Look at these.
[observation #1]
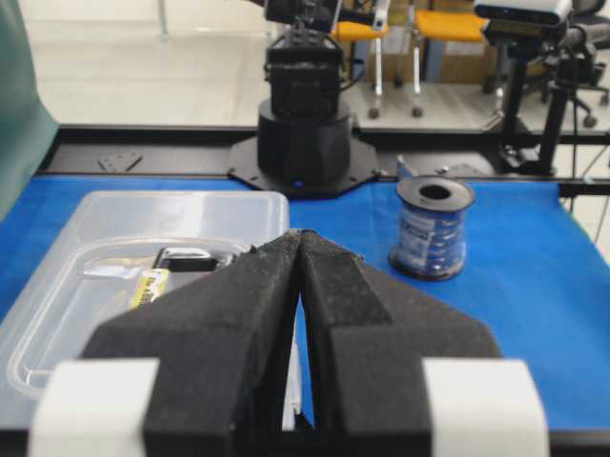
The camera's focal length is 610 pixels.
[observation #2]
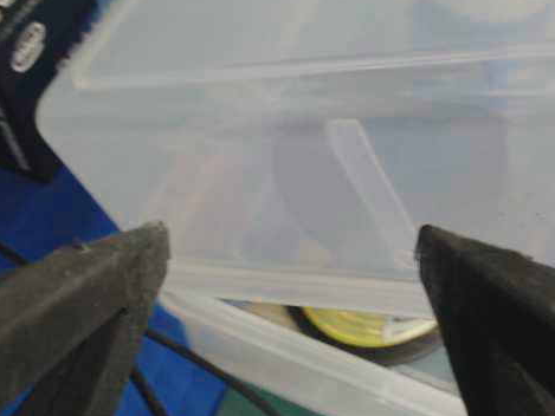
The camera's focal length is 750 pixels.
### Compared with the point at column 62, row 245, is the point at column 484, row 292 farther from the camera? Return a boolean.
false

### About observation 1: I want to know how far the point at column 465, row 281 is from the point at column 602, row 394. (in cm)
4.4 centimeters

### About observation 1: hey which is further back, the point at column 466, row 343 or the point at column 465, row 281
the point at column 465, row 281

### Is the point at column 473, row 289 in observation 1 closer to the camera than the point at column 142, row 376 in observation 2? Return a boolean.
true

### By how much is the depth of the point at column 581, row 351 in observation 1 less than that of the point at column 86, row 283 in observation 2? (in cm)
3.0 centimeters

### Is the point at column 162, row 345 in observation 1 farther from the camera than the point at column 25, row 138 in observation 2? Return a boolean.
false

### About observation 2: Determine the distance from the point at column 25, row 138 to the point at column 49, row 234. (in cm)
4.8 centimeters

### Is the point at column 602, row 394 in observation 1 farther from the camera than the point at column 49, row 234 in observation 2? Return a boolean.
false

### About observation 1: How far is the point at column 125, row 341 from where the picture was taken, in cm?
6.2 centimeters

